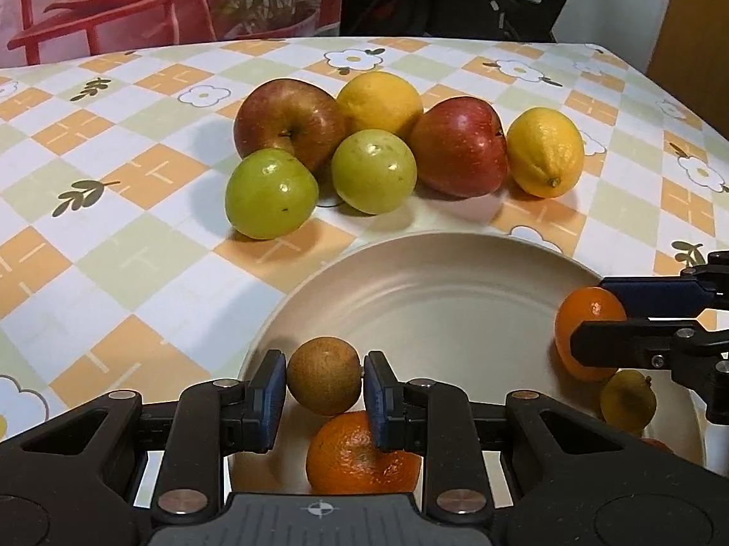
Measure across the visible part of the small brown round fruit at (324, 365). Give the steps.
Physical span ≈ 2.7 cm
Edges: (324, 336), (324, 416)
Apparent span = 416 − 336 = 80 px
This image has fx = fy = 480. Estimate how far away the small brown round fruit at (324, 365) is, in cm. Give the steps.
Distance = focal length × physical span / apparent span = 480 × 2.7 / 80 = 16.2 cm
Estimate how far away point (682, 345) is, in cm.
12.6
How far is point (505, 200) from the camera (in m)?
0.290
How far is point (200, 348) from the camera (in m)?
0.206
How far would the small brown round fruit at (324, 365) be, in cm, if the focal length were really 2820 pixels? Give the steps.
Distance = focal length × physical span / apparent span = 2820 × 2.7 / 80 = 95.2 cm
